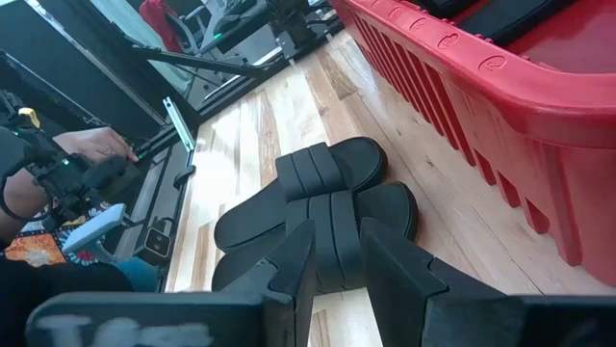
deeper of pixel [494, 100] and pixel [221, 24]	pixel [221, 24]
pixel [399, 170] ↔ pixel [139, 47] distance (millimetres)	665
pixel [139, 47] distance from lens (millimetres)	713
